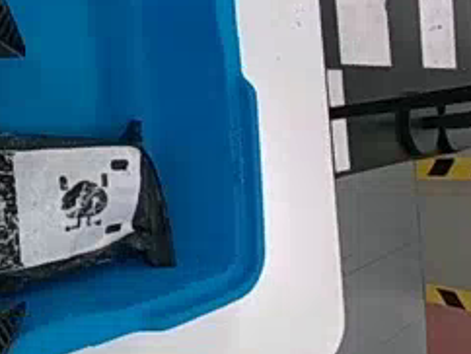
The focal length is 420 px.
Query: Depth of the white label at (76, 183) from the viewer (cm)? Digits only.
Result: 20.7
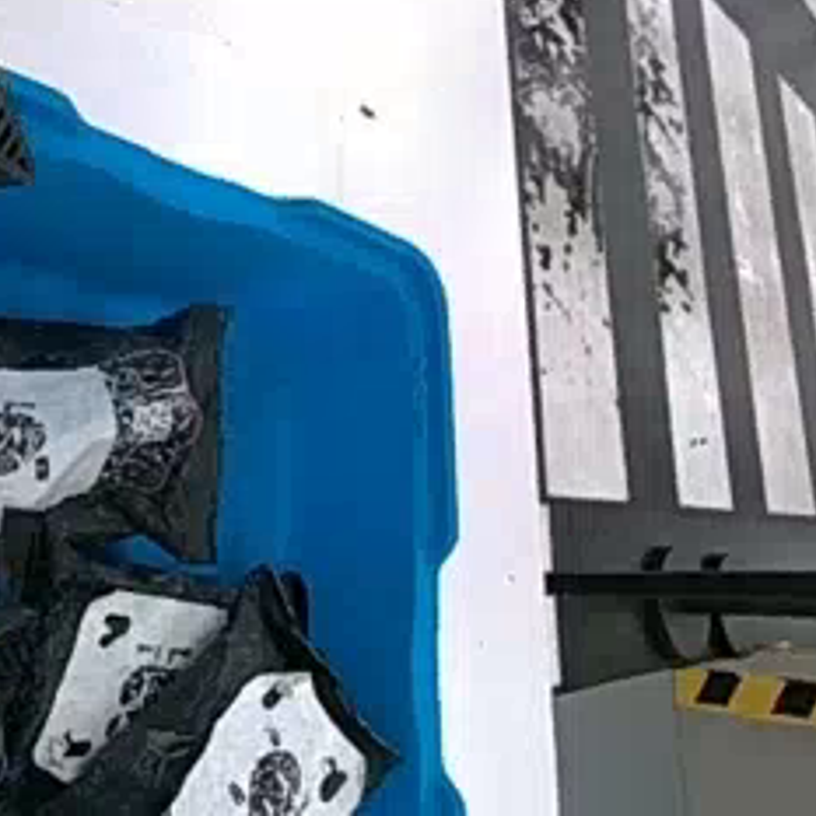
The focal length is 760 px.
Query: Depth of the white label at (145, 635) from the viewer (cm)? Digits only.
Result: 22.6
